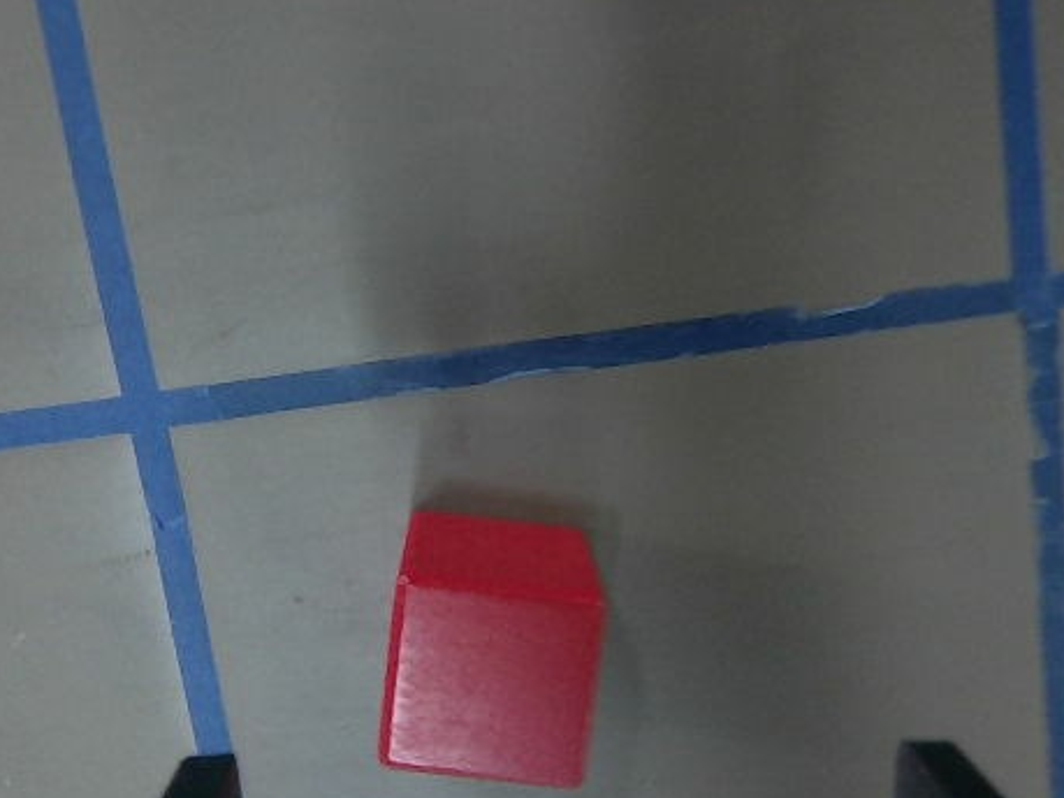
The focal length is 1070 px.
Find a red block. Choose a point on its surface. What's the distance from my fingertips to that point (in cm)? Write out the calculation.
Where the fingertips would meet: pixel (560, 772), depth ≈ 16.0 cm
Red block: pixel (499, 601), depth ≈ 24.4 cm
Forward = object depth - fingertip depth = 24.4 - 16.0 = 8.4 cm
Right of the fingertips ≈ -0.7 cm
Down from the fingertips ≈ -0.9 cm
Total distance = √(forward² + right² + down²) = √(8.4² + (-0.7)² + (-0.9)²) = 8.5 cm
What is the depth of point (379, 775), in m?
0.307
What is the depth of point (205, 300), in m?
0.280
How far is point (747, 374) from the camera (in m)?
0.284
